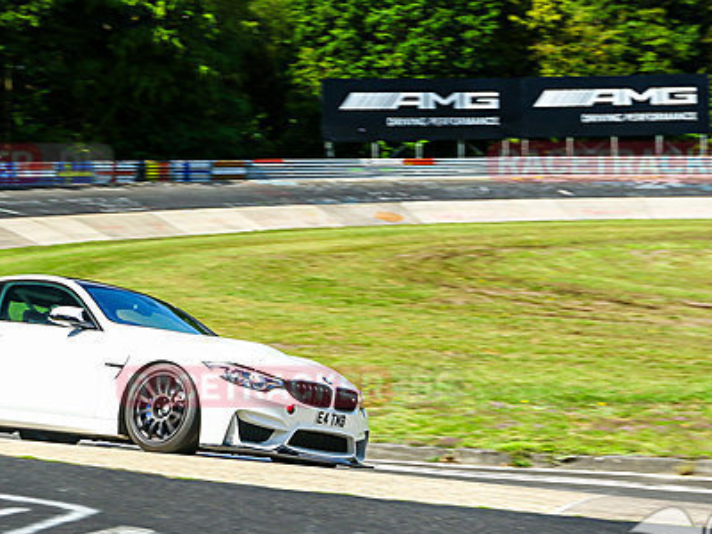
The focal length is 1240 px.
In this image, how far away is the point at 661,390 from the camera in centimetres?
1400

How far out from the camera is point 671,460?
34.3ft

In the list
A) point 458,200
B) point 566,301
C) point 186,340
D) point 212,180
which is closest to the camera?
point 186,340

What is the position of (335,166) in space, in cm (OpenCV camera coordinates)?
(-108, -530, 6522)

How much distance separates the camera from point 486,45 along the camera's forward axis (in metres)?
76.2

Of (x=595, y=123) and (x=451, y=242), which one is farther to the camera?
(x=595, y=123)

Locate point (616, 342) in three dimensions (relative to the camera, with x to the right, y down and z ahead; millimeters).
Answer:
(3712, 1071, 17986)

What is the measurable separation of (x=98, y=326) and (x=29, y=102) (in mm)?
61176

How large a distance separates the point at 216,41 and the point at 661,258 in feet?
147

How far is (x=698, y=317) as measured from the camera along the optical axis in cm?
2100

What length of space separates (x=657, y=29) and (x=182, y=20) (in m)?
30.2

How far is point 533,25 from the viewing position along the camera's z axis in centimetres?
7901

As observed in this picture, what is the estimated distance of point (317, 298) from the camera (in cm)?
2355

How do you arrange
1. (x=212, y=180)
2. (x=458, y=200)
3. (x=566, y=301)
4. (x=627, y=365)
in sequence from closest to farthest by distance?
(x=627, y=365) → (x=566, y=301) → (x=458, y=200) → (x=212, y=180)

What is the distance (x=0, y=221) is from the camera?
1524 inches

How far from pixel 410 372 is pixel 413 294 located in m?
9.28

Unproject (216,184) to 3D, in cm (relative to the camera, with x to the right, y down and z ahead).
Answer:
(-643, -381, 5672)

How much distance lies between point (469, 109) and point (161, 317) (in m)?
57.2

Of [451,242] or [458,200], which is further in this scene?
[458,200]

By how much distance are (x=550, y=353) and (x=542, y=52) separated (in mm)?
64222

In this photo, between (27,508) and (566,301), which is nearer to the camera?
(27,508)

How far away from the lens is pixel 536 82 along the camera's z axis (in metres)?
66.8

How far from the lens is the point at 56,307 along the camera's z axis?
33.5 ft
